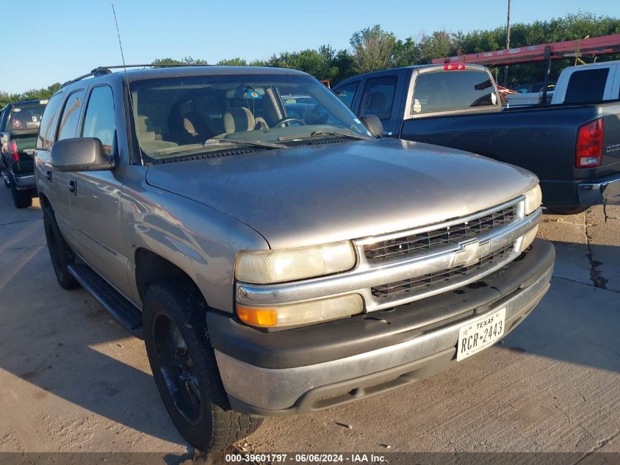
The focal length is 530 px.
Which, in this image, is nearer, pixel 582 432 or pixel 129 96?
pixel 582 432

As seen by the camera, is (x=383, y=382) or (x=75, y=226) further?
(x=75, y=226)

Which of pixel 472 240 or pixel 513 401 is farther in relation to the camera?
pixel 513 401

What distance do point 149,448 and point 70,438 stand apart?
0.48m

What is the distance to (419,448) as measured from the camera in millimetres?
2594

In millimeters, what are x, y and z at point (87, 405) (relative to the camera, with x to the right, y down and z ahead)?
(-1317, 1024, 3138)

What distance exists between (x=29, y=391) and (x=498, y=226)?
9.76ft

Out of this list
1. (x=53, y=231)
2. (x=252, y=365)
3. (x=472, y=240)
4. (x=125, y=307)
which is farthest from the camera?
(x=53, y=231)

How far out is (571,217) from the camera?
260 inches

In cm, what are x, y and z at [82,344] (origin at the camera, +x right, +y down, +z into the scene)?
(-169, 83, 394)

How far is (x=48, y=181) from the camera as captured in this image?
4585 mm

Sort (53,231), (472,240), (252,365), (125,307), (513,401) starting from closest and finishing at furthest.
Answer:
(252,365)
(472,240)
(513,401)
(125,307)
(53,231)

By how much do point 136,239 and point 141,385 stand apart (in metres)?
1.07

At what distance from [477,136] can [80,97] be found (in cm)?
375

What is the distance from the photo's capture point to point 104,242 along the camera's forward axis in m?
3.35

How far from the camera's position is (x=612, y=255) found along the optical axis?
507cm

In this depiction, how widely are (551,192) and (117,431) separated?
13.4ft

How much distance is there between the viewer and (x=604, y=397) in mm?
2919

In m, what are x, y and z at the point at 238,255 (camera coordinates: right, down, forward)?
(-0.28, 0.09, 2.05)

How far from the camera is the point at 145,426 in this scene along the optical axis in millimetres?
2898

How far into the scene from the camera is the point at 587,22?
38.2m

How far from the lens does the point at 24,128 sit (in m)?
10.6

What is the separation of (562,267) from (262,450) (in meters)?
3.49
